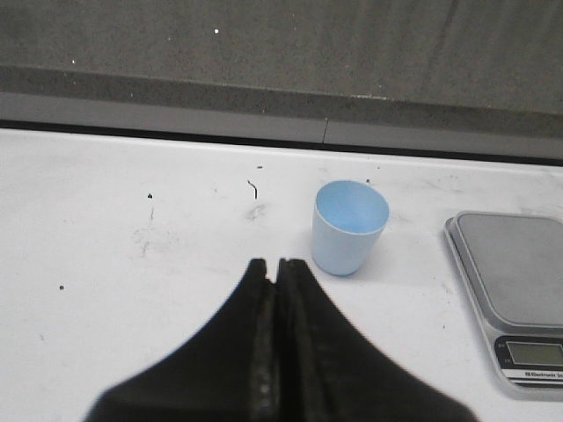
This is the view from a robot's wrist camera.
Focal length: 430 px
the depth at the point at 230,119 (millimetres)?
It's 585 mm away.
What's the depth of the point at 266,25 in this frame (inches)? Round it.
Close to 27 in.
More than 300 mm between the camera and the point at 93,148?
Yes.
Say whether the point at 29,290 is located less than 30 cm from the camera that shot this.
No.
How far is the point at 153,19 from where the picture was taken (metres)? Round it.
Approximately 0.65 m.
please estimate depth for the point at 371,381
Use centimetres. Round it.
Depth: 7 cm.
